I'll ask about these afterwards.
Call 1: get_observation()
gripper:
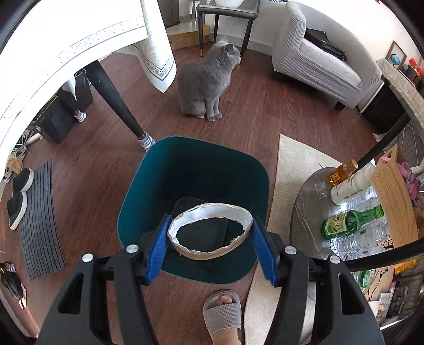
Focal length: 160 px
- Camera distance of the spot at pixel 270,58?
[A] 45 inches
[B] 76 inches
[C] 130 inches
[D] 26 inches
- [A] 45 inches
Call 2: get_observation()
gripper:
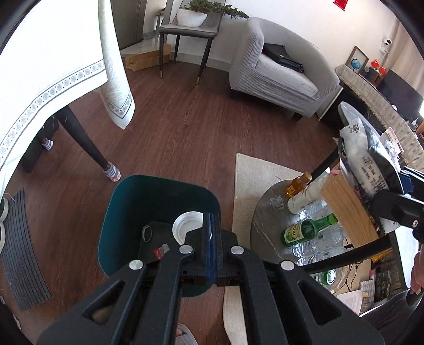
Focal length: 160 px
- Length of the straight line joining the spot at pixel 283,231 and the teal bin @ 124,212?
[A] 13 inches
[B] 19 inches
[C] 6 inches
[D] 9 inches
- [B] 19 inches
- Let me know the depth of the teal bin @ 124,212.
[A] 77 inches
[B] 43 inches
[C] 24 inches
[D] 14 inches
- [D] 14 inches
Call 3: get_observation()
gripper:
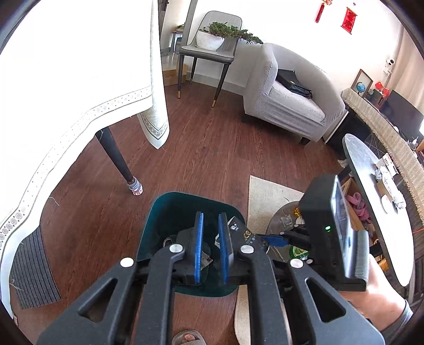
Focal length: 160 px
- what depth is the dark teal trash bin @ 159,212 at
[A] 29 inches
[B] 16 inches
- [B] 16 inches
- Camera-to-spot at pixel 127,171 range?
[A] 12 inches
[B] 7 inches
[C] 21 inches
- [C] 21 inches
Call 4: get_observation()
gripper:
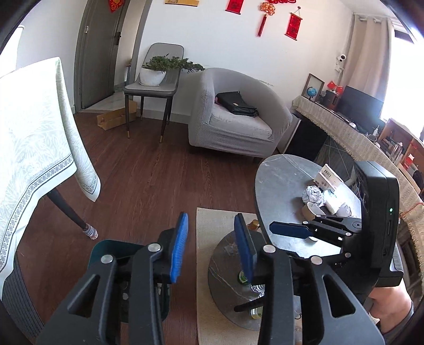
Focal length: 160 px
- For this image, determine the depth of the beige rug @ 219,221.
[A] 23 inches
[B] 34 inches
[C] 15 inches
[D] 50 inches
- [B] 34 inches
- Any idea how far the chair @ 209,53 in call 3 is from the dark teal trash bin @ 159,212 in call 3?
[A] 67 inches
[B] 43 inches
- [B] 43 inches
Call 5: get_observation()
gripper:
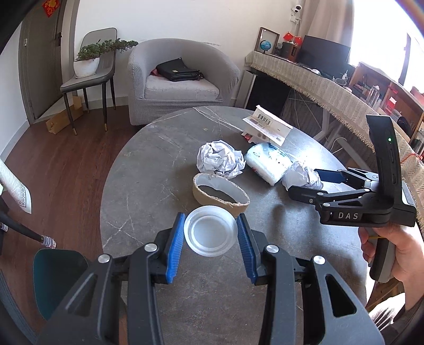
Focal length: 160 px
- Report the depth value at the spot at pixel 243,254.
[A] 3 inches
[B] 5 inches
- [A] 3 inches
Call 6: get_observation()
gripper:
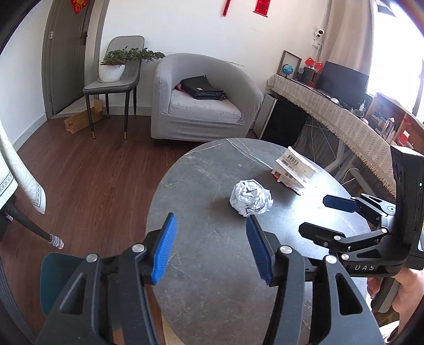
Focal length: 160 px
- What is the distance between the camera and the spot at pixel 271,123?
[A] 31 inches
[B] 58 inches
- [B] 58 inches
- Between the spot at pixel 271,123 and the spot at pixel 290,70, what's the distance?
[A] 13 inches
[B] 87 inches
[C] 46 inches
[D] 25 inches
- [D] 25 inches
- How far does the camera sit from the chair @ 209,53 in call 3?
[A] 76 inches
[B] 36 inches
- [B] 36 inches
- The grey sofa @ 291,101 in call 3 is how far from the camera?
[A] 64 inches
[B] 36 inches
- [B] 36 inches
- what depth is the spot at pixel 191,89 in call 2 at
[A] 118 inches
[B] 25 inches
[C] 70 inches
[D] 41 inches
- [D] 41 inches
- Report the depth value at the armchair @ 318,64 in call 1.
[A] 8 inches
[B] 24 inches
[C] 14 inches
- [B] 24 inches
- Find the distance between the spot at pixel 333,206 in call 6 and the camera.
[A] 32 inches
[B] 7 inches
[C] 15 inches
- [B] 7 inches
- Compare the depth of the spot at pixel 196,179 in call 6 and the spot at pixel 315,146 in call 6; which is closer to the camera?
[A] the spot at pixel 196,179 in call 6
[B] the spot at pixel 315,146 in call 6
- [A] the spot at pixel 196,179 in call 6
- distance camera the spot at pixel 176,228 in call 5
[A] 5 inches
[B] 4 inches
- [B] 4 inches
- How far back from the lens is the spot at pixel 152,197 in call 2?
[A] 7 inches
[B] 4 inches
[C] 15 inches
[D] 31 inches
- [C] 15 inches
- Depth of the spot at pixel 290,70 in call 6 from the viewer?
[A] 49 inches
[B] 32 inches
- [A] 49 inches
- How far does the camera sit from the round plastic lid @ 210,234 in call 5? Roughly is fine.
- 4 inches.
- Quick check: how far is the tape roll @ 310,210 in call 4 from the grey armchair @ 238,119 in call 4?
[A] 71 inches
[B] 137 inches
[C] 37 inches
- [C] 37 inches
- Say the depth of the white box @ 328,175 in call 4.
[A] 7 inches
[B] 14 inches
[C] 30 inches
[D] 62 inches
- [B] 14 inches
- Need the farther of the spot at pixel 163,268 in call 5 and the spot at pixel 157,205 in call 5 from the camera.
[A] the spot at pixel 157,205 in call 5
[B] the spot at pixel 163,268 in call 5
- [A] the spot at pixel 157,205 in call 5
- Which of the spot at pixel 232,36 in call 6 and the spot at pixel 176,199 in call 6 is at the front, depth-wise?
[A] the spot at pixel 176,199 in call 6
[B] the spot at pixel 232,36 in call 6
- [A] the spot at pixel 176,199 in call 6
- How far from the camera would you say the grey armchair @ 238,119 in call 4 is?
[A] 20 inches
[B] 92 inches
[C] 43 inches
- [C] 43 inches
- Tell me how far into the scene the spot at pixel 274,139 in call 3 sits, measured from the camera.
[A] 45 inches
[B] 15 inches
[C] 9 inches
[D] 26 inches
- [A] 45 inches
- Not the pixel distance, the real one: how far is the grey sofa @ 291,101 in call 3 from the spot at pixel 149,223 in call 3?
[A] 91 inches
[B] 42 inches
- [B] 42 inches
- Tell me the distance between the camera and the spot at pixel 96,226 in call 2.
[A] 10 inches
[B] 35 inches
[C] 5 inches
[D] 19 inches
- [D] 19 inches
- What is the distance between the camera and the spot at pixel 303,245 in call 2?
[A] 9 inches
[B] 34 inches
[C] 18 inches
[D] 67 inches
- [C] 18 inches
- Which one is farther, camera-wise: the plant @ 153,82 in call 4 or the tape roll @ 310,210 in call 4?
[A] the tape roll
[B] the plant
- [B] the plant
